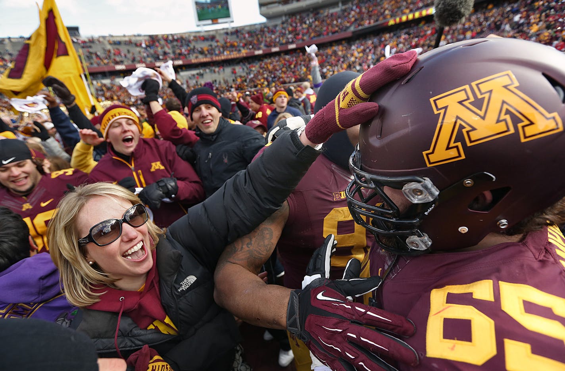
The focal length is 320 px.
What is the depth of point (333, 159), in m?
0.818
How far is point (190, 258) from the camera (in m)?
0.714
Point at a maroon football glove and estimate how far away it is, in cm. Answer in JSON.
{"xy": [346, 322], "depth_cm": 49.8}
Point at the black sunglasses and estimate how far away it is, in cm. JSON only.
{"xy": [114, 226], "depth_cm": 66.6}
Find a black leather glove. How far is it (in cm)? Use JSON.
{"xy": [158, 192], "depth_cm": 110.1}
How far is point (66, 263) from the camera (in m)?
0.665
